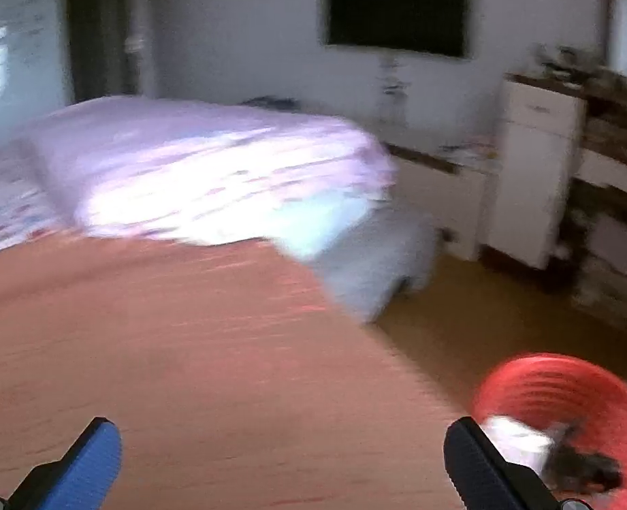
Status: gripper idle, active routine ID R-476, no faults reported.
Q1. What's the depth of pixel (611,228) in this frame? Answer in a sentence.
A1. The camera's distance to pixel (611,228) comes out to 1.29 metres.

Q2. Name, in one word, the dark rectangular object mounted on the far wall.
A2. Television

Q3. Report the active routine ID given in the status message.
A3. R-476

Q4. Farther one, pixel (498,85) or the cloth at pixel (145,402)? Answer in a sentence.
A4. As for pixel (498,85) and the cloth at pixel (145,402), the farther away is pixel (498,85).

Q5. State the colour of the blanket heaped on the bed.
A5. The blanket is light purple.

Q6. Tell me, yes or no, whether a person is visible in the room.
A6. No, nobody is visible.

